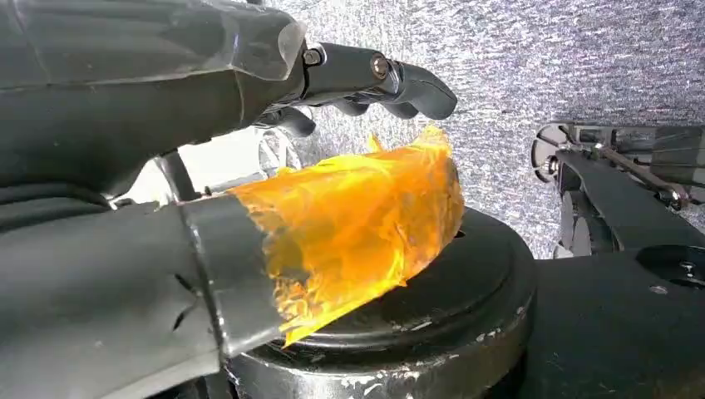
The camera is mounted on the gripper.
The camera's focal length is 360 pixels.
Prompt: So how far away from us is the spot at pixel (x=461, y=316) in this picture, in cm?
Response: 8.8 centimetres

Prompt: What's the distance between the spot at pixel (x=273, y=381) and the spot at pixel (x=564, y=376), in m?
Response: 0.090 metres

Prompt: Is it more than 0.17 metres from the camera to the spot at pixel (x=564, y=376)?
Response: No

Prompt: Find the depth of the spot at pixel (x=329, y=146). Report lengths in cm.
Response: 87.4 centimetres

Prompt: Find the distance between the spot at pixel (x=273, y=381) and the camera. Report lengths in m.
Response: 0.085 metres

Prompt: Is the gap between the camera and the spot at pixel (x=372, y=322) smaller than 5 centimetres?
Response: No

